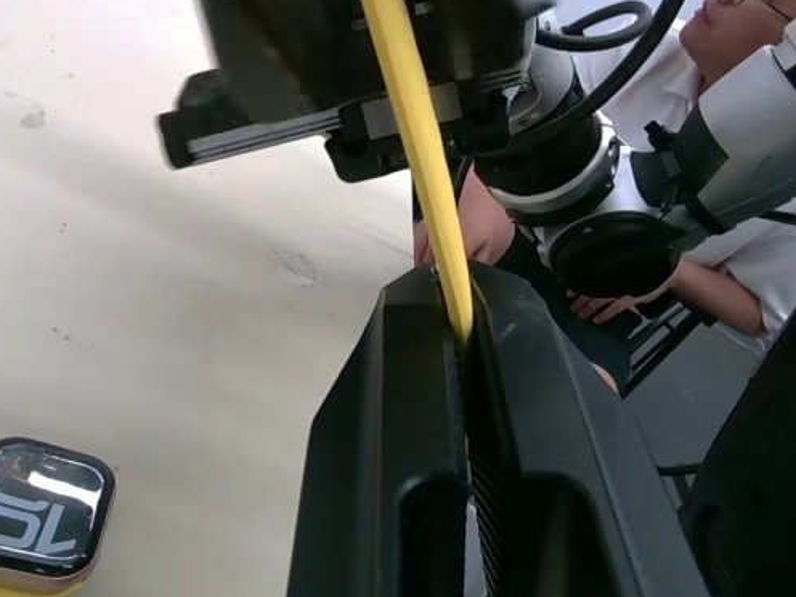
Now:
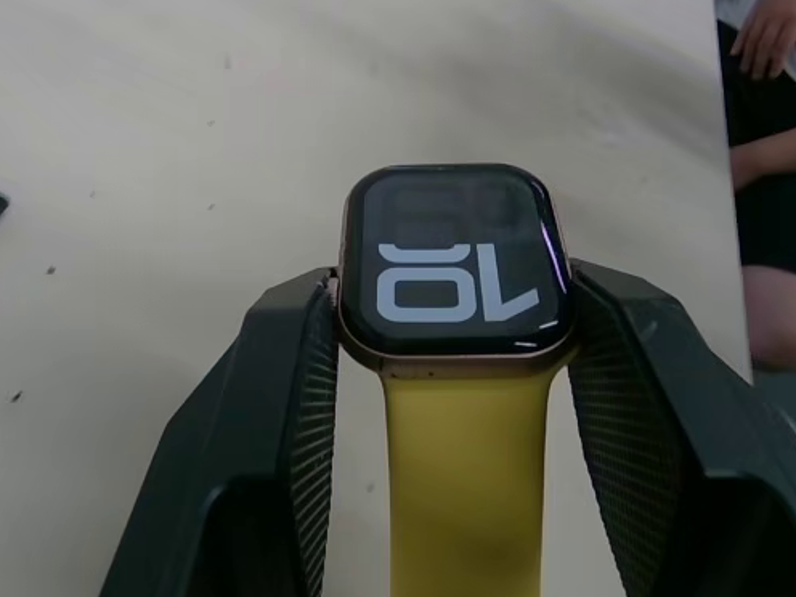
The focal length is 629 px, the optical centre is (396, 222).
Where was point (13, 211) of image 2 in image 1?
out of view
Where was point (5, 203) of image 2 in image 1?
out of view
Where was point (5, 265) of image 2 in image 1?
out of view
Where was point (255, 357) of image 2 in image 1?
on the gripper
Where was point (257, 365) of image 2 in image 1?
on the gripper
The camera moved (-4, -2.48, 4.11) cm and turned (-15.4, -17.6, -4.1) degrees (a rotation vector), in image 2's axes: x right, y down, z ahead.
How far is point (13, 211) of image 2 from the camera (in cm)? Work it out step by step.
In image 1: out of view, so can't triangulate
Estimated depth ≈ 14.7 cm
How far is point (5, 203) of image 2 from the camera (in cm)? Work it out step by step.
In image 1: out of view, so can't triangulate
Estimated depth ≈ 14.6 cm
